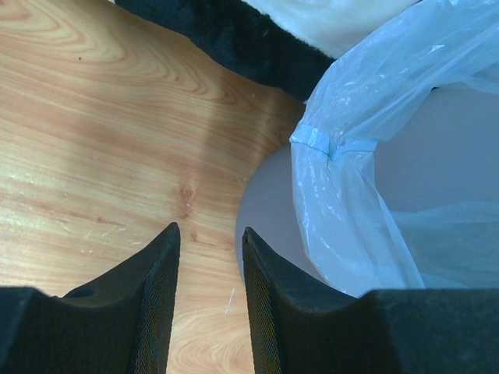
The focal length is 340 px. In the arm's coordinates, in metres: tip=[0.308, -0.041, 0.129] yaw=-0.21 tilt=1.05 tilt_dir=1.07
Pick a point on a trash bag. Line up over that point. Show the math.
Trash bag: at (456, 46)
Going straight down, the gripper lands at: (139, 228)
Offset right in the picture ~ 0.119 m
Offset up in the picture ~ 0.097 m
Picture right, in the arm's axes = (cos(yaw), sin(yaw)) = (cos(-0.21), sin(-0.21)) = (0.978, -0.208)
Picture up, in the arm's axes = (-sin(yaw), cos(yaw)) = (0.208, 0.978)
Move = offset right * picture right + offset up * picture up = 0.119 * (0.978, -0.208) + 0.097 * (0.208, 0.978) = (0.137, 0.070) m
New position = tip + move = (0.308, -0.041) + (0.137, 0.070) = (0.445, 0.029) m
Distance to move = sqrt(0.137**2 + 0.070**2) = 0.154 m
Already lined up (within 0.02 m)? 0.154 >= 0.02, so no
